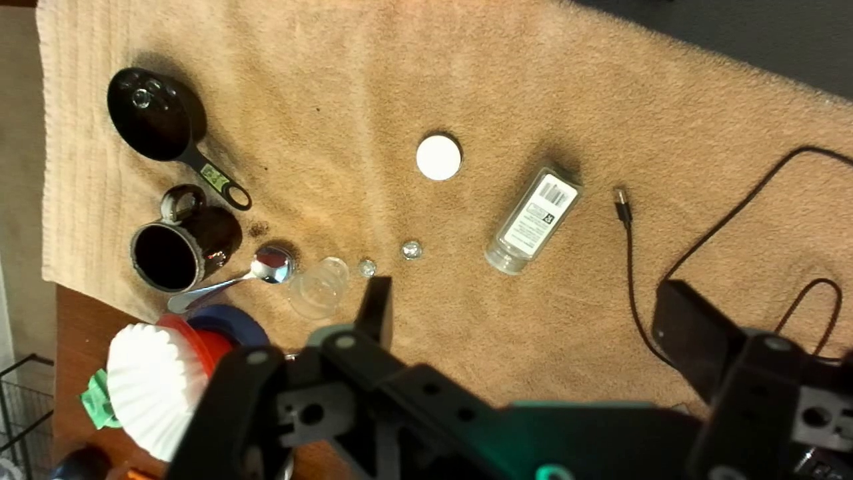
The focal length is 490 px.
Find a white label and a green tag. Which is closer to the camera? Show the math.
White label: at (539, 211), depth ≈ 42.3 cm
Green tag: at (214, 178), depth ≈ 48.7 cm
Depths: 42.3 < 48.7
Closer to the camera: white label
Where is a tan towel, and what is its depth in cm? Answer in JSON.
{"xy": [314, 87], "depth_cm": 46.9}
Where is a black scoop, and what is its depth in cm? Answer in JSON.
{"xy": [149, 117], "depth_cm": 50.8}
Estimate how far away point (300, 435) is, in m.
0.12
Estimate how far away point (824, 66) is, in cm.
38.1
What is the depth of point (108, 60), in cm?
51.2
